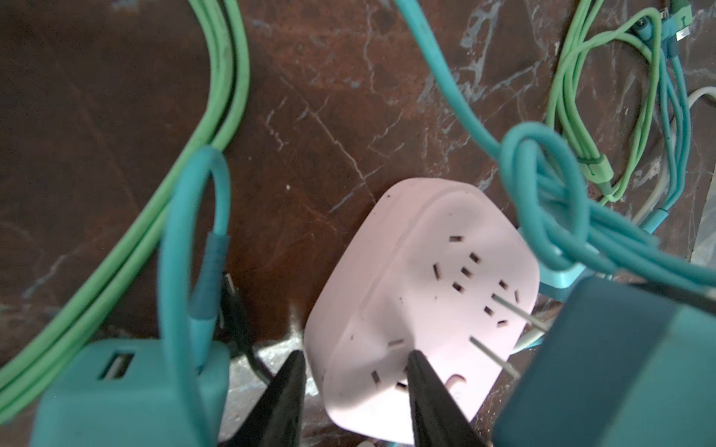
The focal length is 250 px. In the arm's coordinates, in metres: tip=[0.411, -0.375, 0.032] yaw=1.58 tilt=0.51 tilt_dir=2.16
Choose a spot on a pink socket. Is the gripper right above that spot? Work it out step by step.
Pink socket: at (418, 294)
Going straight down, the gripper lands at: (354, 367)
Gap right in the picture ≈ 0.022 m
Gap up in the picture ≈ 0.027 m
Picture right, in the arm's axes = (cos(yaw), sin(yaw)) = (cos(1.58), sin(1.58)) = (-0.009, 1.000)
Picture up, in the arm's axes = (-sin(yaw), cos(yaw)) = (-1.000, -0.009)
Move = gap right × picture right + gap up × picture up = 0.022 × (-0.009, 1.000) + 0.027 × (-1.000, -0.009) = (-0.027, 0.022) m
Target = tip + move = (0.411, -0.375) + (-0.027, 0.022) = (0.384, -0.353) m
Distance to move = √((-0.027)² + 0.022²) = 0.035 m
Lined up (within 0.02 m)? 0.035 ≥ 0.02, so no
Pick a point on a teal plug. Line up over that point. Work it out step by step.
Teal plug: at (620, 368)
Going straight down, the gripper lands at: (354, 367)
Gap right in the picture ≈ 0.021 m
Gap up in the picture ≈ 0.037 m
Picture right, in the arm's axes = (cos(yaw), sin(yaw)) = (cos(1.58), sin(1.58)) = (-0.009, 1.000)
Picture up, in the arm's axes = (-sin(yaw), cos(yaw)) = (-1.000, -0.009)
Move = gap right × picture right + gap up × picture up = 0.021 × (-0.009, 1.000) + 0.037 × (-1.000, -0.009) = (-0.037, 0.021) m
Target = tip + move = (0.411, -0.375) + (-0.037, 0.021) = (0.374, -0.354) m
Distance to move = √((-0.037)² + 0.021²) = 0.043 m
Lined up before the move (within 0.02 m)? 0.043 ≥ 0.02, so no
